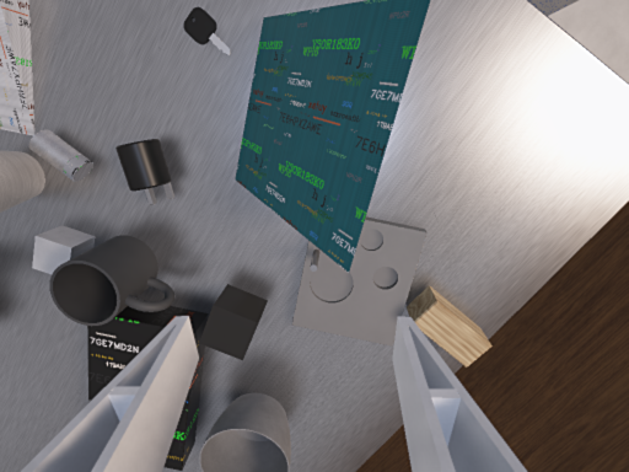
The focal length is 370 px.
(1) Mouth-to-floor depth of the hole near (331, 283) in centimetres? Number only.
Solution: 0.4
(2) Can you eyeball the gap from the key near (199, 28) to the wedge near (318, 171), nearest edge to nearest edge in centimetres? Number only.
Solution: 2.4
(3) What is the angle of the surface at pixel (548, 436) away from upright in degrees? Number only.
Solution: 0
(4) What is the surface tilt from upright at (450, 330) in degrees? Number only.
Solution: 90
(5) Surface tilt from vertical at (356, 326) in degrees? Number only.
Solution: 90
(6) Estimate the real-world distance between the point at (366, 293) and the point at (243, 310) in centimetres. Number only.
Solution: 13.0
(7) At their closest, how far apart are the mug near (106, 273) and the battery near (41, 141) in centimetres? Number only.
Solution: 6.6
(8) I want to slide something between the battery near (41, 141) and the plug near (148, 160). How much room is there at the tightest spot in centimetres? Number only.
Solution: 4.1
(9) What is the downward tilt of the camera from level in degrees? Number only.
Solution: 72
